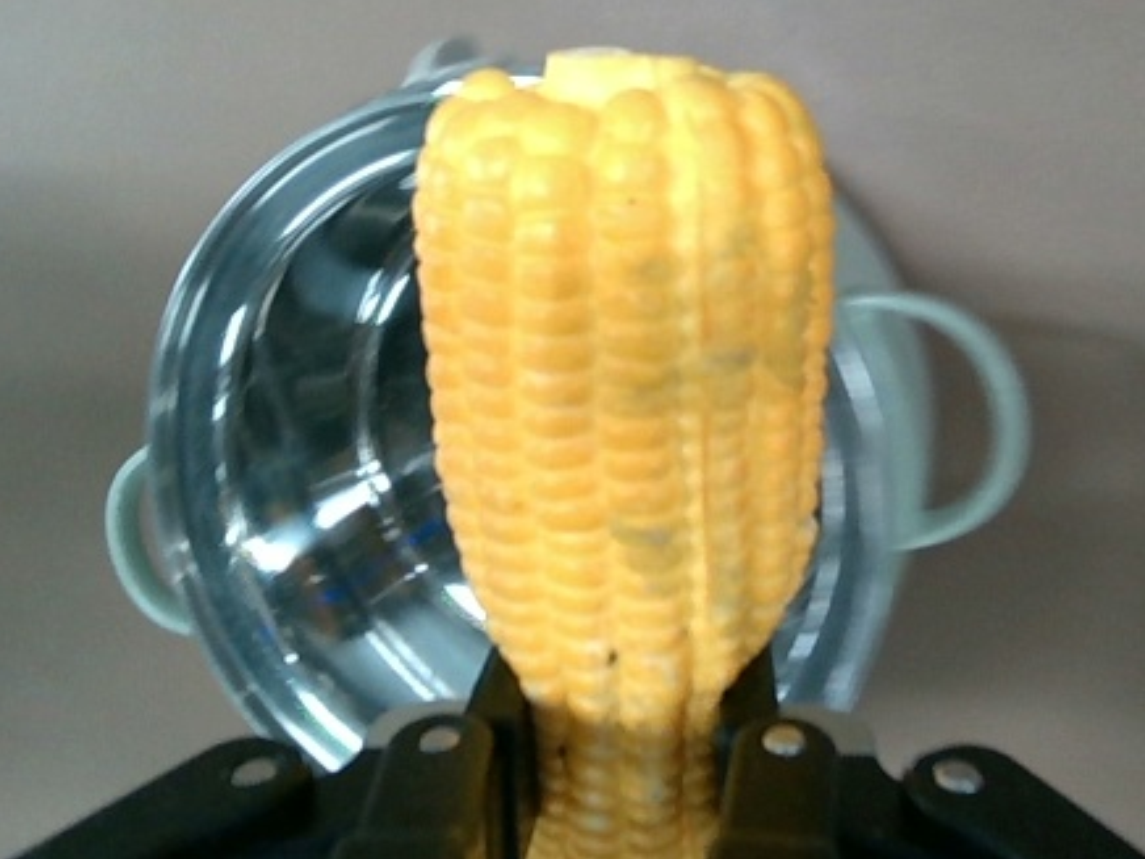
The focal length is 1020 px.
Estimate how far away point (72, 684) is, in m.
0.52
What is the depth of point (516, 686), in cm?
13.2
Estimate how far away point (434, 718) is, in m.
0.12
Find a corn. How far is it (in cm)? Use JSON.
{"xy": [626, 214], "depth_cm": 10.6}
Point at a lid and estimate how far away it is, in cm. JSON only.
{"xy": [303, 539], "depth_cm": 33.9}
